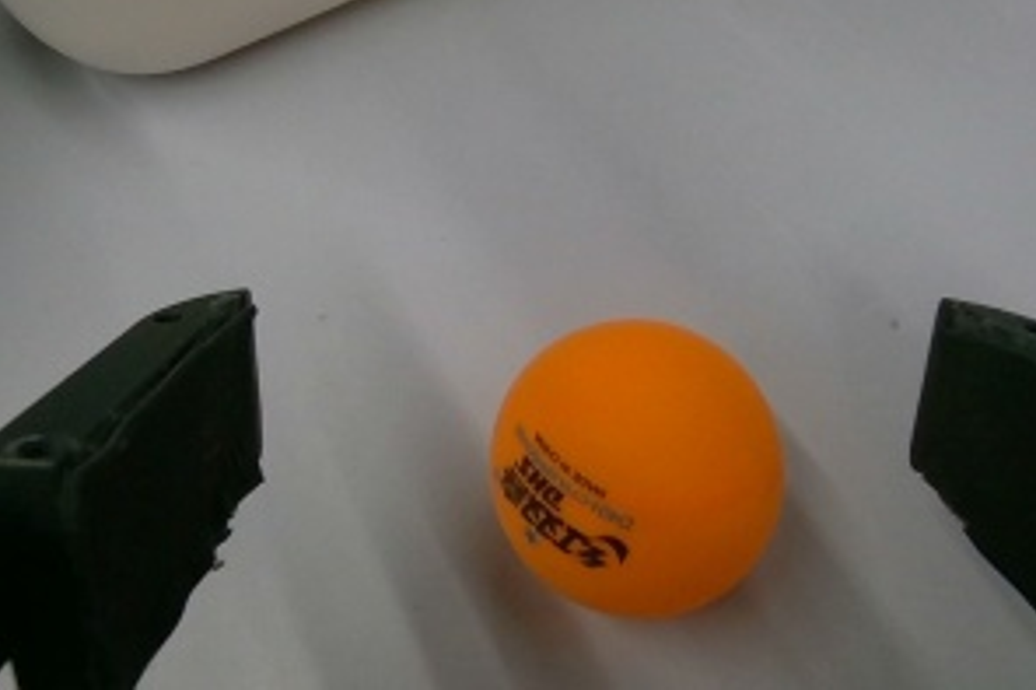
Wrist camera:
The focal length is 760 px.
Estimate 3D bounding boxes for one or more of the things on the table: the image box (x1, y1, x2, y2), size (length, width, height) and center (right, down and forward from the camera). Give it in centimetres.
orange ping pong ball: [490, 319, 784, 616]; [3.6, 3.6, 3.8]; [1.6, 2.0, 11.1] cm

